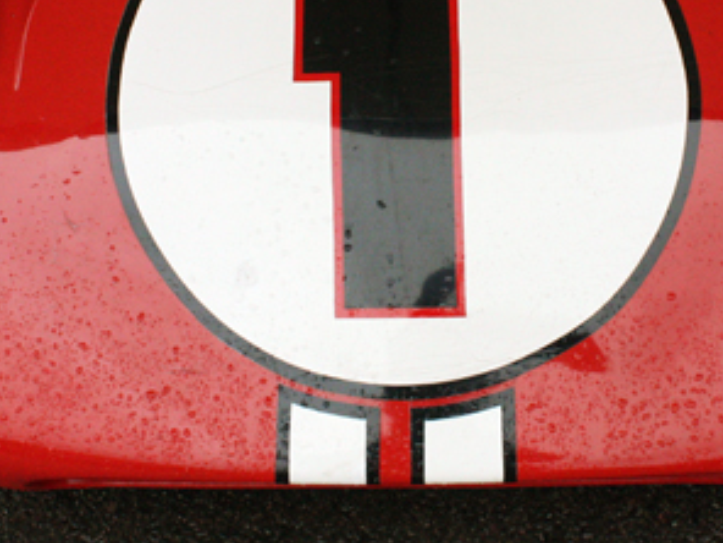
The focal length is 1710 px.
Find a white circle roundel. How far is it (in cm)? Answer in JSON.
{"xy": [401, 116], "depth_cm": 170.5}
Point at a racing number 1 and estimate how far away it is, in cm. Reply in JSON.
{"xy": [389, 111], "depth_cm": 170.7}
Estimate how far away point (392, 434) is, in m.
1.681
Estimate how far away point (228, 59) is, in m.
1.724
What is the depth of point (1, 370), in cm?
170.6
